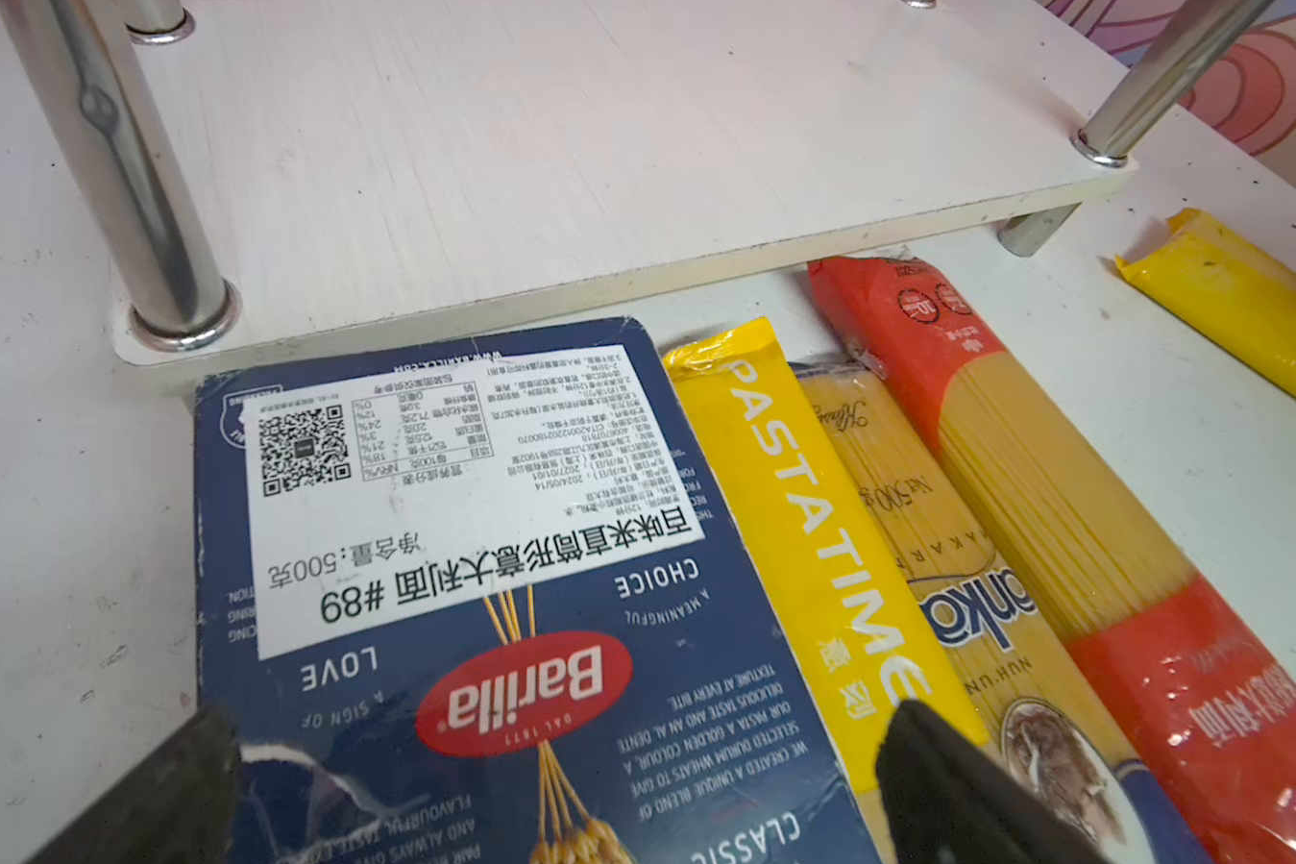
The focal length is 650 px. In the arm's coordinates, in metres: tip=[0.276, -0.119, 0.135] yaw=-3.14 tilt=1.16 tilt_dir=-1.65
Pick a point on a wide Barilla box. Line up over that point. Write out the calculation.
Wide Barilla box: pixel (496, 664)
Where the gripper would land: (509, 804)
Gap right in the picture ~ -0.005 m
Gap up in the picture ~ 0.026 m
Picture right, in the arm's axes = (cos(yaw), sin(yaw)) = (cos(-3.14), sin(-3.14)) = (-1.000, -0.002)
Picture up, in the arm's axes = (-sin(yaw), cos(yaw)) = (0.002, -1.000)
Move = gap right * picture right + gap up * picture up = -0.005 * (-1.000, -0.002) + 0.026 * (0.002, -1.000) = (0.005, -0.026) m
Target = tip + move = (0.276, -0.119) + (0.005, -0.026) = (0.281, -0.145) m
Distance to move = sqrt(0.005**2 + (-0.026)**2) = 0.026 m
Lined up already (within 0.02 m)? 0.026 >= 0.02, so no
